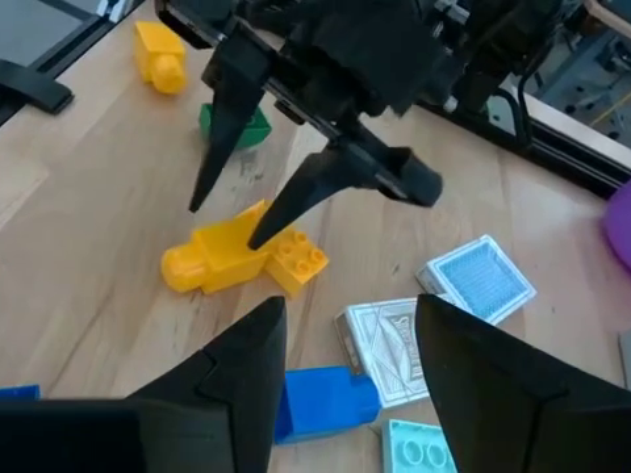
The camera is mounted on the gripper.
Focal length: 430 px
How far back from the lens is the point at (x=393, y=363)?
approx. 26.3 centimeters

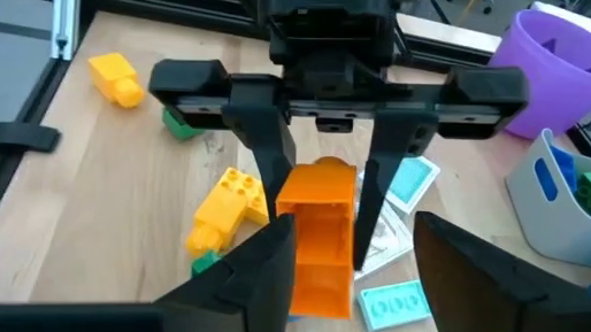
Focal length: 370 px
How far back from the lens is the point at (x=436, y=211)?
approx. 40.9 centimeters

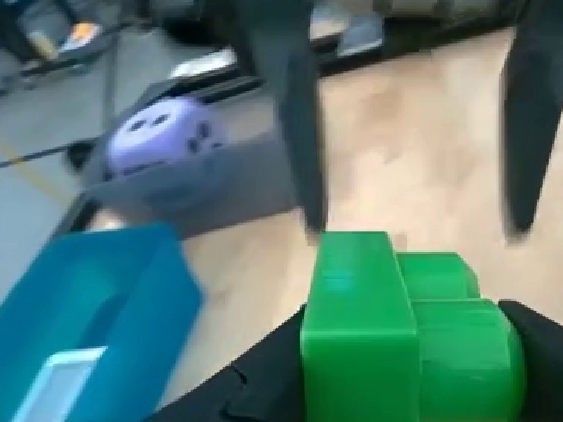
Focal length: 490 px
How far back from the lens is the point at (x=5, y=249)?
approx. 253.8 centimeters

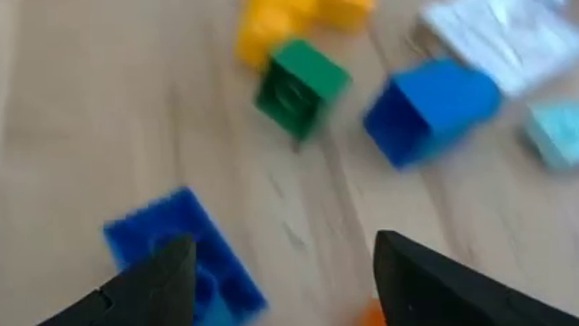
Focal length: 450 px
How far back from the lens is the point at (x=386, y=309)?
approx. 9.9 centimeters

